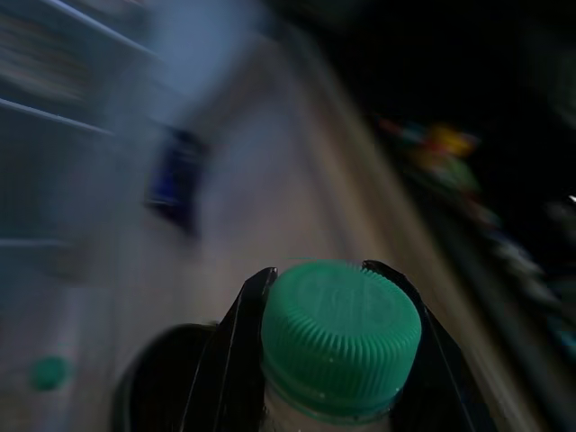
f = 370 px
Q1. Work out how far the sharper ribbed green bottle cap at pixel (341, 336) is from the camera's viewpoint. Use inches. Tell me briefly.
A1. About 2.4 inches.

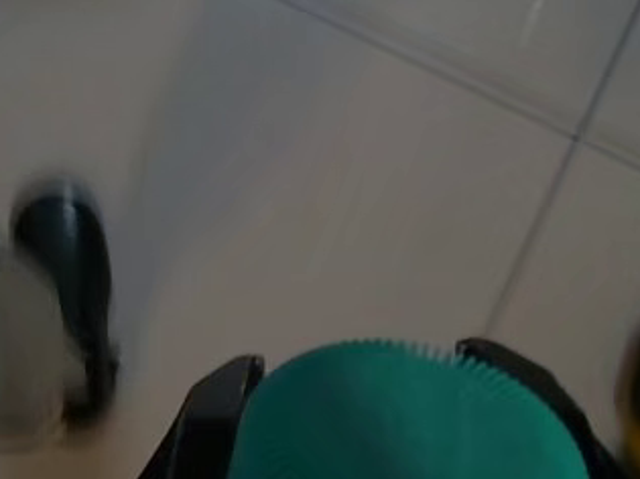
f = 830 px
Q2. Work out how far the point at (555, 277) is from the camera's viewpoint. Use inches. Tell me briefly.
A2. About 26.9 inches.

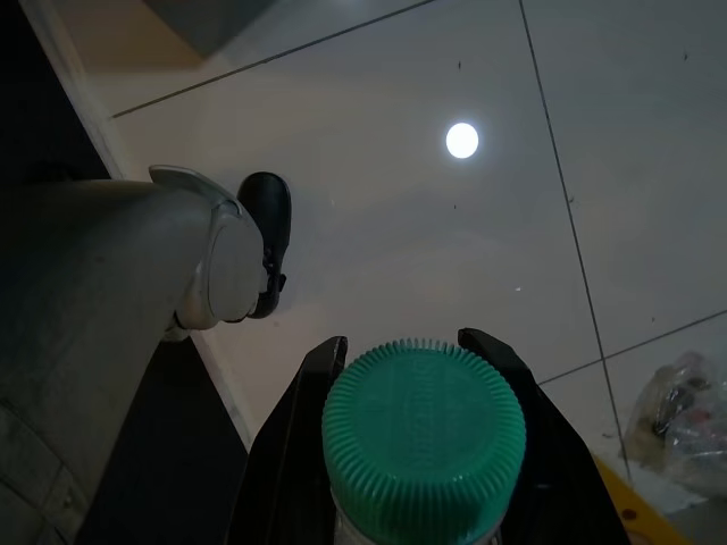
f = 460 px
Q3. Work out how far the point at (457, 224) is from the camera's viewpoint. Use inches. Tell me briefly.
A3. About 24.8 inches.

